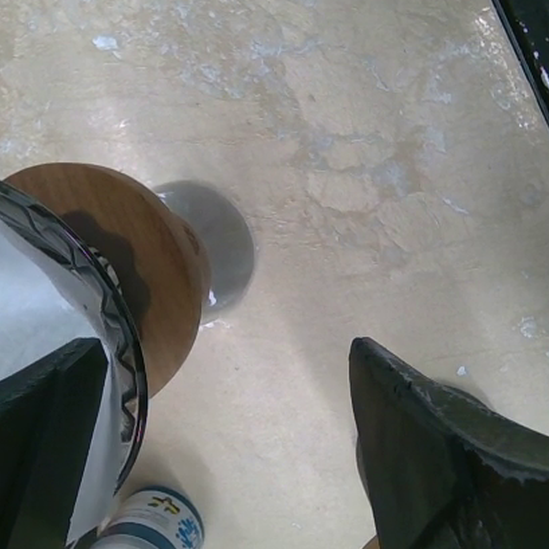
Must the jaws be moved left so they line up with the blue-and-white can? Reply YES or NO.
Answer: YES
From the fingertips, how far forward (along the gripper axis) is the blue-and-white can? In meters, please. Just the number.
Answer: 0.008
